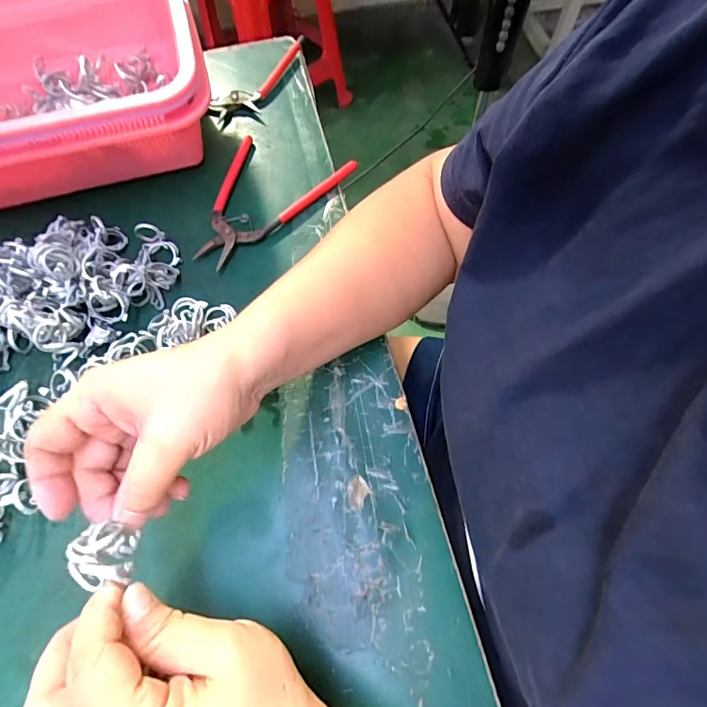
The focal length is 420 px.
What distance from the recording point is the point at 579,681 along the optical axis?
15.0 cm

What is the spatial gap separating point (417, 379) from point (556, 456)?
279mm

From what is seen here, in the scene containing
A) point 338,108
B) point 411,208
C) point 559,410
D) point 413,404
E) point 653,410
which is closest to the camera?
point 653,410

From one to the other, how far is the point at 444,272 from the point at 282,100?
28.4 cm

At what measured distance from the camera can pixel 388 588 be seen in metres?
0.255

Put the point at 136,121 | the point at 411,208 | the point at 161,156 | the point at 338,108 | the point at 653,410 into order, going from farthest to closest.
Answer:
1. the point at 338,108
2. the point at 161,156
3. the point at 136,121
4. the point at 411,208
5. the point at 653,410

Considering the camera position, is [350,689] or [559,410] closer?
[559,410]

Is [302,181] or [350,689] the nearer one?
[350,689]

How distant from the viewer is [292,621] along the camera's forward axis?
24.9cm

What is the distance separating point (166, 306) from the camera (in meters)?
0.344

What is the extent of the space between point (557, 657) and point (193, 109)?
0.419 meters

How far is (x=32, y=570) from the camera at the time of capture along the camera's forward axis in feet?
0.889

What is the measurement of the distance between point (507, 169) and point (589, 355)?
8.8 centimetres

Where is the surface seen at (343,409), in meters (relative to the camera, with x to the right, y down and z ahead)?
(-0.007, 0.040, 0.304)

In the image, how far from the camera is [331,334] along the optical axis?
10.45 inches

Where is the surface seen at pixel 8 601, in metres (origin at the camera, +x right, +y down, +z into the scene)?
(-0.215, 0.154, 0.263)

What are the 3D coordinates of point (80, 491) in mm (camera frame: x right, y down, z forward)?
(-137, 69, 212)

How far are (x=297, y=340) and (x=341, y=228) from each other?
0.297ft

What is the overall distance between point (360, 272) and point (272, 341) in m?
0.079

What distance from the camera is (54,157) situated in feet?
1.116

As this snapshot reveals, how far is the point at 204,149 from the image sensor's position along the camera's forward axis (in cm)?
39.8

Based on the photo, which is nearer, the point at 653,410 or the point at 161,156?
the point at 653,410

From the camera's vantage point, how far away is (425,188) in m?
0.299
